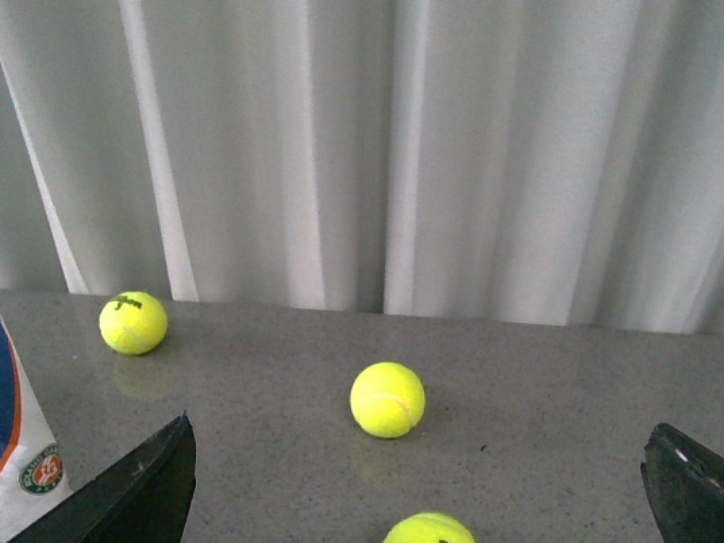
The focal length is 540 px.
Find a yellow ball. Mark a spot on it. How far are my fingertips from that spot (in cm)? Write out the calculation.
Where the fingertips would meet: pixel (408, 435), depth ≈ 10.0 cm
Yellow ball: pixel (388, 399), depth ≈ 46.1 cm
Ahead = object depth − fingertip depth = 46.1 − 10.0 = 36.1 cm
Right of the fingertips ≈ 1.1 cm
Down from the fingertips ≈ 5.0 cm
Straight-line distance = √(ahead² + right² + down²) = √(36.1² + 1.1² + 5.0²) = 36.5 cm
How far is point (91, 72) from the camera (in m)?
0.576
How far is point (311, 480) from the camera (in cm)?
44.8
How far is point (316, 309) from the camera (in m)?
0.694
